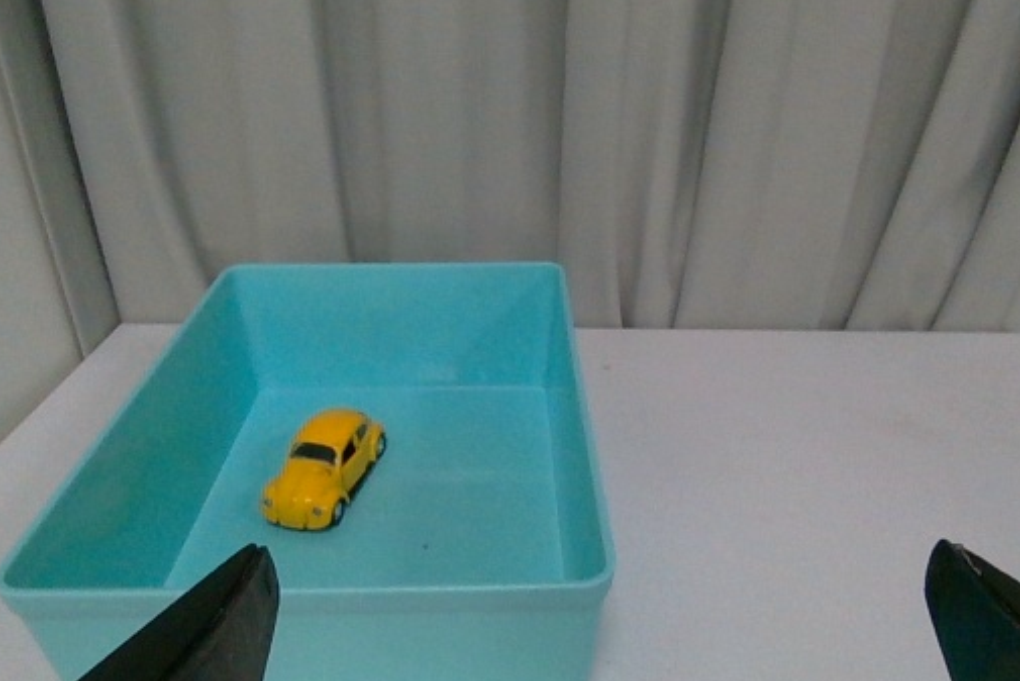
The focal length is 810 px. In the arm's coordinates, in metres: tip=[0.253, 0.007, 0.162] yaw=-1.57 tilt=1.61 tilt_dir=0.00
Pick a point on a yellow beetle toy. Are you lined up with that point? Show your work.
Yellow beetle toy: at (326, 467)
Where the gripper would land, going straight down: below the picture
Gap right in the picture: about -0.112 m
Gap up in the picture: about 0.308 m
Picture right, in the arm's axes = (cos(yaw), sin(yaw)) = (cos(-1.57), sin(-1.57)) = (0.001, -1.000)
Picture up, in the arm's axes = (-sin(yaw), cos(yaw)) = (1.000, 0.001)
Move = gap right * picture right + gap up * picture up = -0.112 * (0.001, -1.000) + 0.308 * (1.000, 0.001) = (0.308, 0.112) m
New position = tip + move = (0.253, 0.007) + (0.308, 0.112) = (0.561, 0.119) m
Distance to move = sqrt(0.308^2 + 0.112^2) = 0.328 m
Lined up (within 0.02 m)? 0.328 >= 0.02, so no
